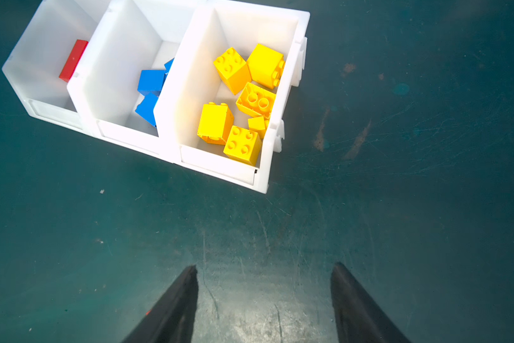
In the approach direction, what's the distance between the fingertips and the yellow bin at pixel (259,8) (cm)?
23.0 cm.
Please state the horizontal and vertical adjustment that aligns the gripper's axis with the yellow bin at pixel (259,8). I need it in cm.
0.0 cm right, 12.8 cm up.
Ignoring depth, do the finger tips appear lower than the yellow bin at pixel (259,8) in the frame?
Yes.
